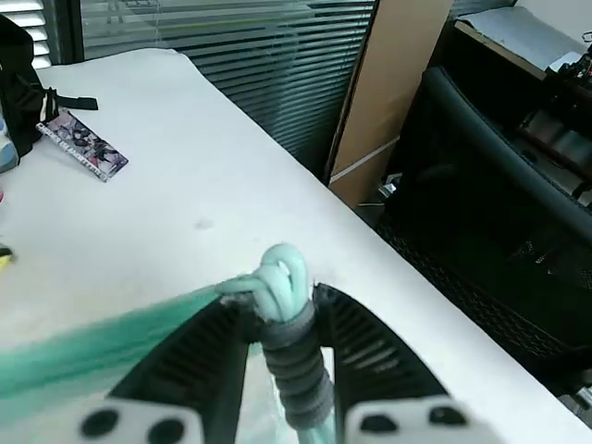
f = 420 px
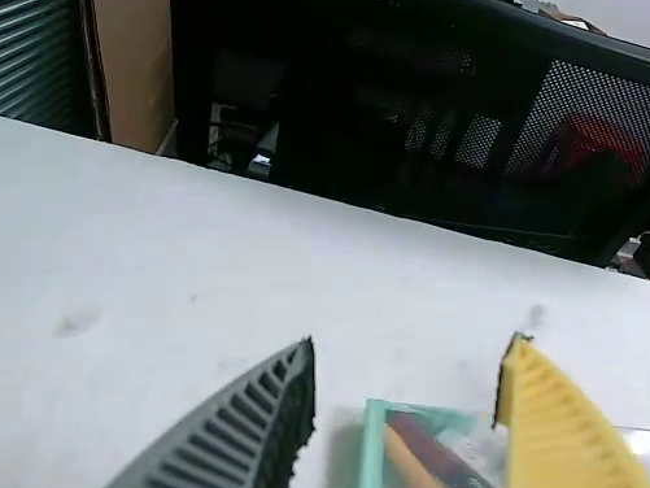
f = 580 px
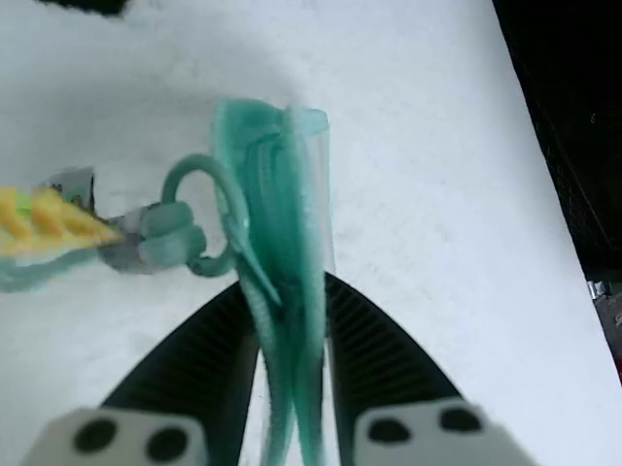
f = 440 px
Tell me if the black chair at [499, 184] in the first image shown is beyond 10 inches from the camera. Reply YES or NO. YES
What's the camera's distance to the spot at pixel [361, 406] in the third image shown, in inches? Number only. 3.6
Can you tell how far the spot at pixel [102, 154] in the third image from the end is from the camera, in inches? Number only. 21.5
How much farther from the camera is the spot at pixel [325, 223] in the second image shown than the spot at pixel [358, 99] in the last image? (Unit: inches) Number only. 4.7
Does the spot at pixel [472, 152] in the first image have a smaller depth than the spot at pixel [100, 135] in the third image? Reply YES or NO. NO
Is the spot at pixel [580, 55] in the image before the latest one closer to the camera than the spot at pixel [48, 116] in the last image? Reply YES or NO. NO
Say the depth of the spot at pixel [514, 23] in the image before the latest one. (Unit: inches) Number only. 19.0
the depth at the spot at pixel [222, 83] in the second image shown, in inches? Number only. 66.4
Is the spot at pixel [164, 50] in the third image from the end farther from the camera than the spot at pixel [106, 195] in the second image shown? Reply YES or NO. YES
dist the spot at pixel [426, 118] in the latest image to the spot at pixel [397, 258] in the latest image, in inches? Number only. 5.5
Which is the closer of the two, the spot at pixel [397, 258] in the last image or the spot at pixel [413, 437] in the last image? spot at pixel [413, 437] in the last image
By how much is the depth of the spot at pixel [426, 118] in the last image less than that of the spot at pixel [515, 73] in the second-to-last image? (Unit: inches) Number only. 4.7
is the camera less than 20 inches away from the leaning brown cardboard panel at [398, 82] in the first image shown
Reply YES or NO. NO
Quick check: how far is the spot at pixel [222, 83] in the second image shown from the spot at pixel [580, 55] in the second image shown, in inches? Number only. 52.4
